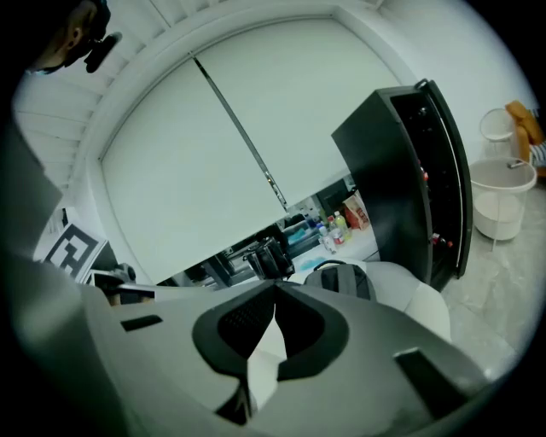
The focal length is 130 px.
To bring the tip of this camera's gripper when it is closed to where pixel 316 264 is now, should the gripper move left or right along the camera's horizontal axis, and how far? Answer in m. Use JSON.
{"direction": "right", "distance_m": 0.272}

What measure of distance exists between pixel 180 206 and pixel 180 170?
28.1 centimetres

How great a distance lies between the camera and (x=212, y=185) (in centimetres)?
83.7

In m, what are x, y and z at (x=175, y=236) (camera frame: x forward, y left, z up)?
(0.925, 0.825, -0.167)

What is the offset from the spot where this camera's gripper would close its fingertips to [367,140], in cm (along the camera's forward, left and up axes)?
(25.7, -34.4, 32.9)

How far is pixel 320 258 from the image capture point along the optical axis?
78.9cm

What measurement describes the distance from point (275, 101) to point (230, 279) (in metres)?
1.52

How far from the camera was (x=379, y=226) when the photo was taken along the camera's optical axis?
552 millimetres

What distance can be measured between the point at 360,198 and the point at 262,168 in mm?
712

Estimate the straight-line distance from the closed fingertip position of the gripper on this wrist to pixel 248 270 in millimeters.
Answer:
1100

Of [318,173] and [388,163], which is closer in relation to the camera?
[388,163]

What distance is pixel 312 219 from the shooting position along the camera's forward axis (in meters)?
1.25

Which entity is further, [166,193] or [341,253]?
[166,193]

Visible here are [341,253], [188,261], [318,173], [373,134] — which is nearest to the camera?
[373,134]

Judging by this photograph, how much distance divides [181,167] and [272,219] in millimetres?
791

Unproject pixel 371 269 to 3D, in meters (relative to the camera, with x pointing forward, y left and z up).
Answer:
(0.526, -0.488, -0.261)

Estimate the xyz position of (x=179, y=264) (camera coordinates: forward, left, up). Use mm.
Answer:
(978, 850, -427)

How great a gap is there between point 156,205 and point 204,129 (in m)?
0.74

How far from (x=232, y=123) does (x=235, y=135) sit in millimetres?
98

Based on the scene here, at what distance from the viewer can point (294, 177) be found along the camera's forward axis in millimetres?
819

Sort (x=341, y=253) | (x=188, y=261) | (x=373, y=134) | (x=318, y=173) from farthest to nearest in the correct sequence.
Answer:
(x=188, y=261), (x=318, y=173), (x=341, y=253), (x=373, y=134)

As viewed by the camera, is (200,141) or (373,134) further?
(200,141)

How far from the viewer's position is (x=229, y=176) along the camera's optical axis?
2.702 ft

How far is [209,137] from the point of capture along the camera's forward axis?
77.1cm

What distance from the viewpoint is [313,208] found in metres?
1.25

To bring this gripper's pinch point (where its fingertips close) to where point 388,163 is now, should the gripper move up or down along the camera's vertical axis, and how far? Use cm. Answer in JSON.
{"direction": "up", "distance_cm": 23.5}

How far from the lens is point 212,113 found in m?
0.73
